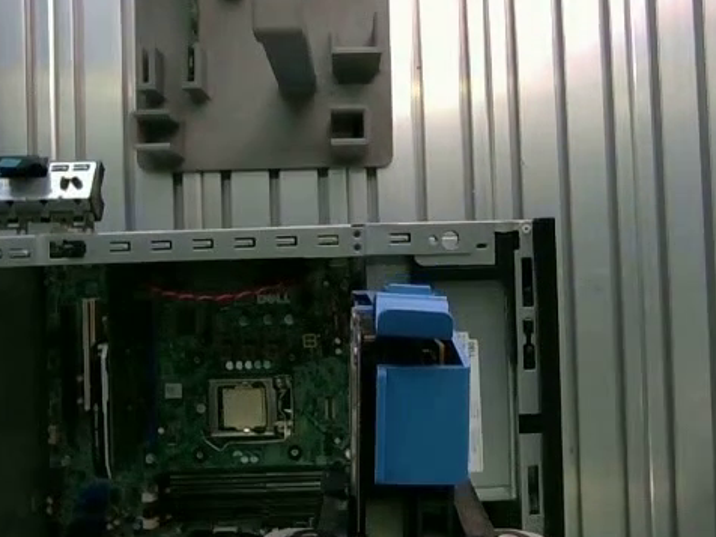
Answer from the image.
**Question:** Which of these is closer to the viewer: the surface at <458, 298> or the surface at <417, 158>?
(A) the surface at <458, 298>
(B) the surface at <417, 158>
**Answer:** A

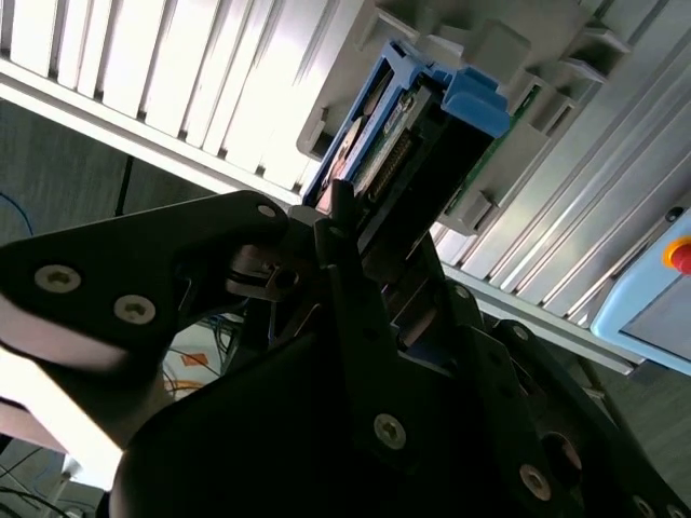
**Question:** Which of these is closer to the viewer: the surface at <495, 226> or the surface at <240, 239>?
(A) the surface at <240, 239>
(B) the surface at <495, 226>
**Answer:** A

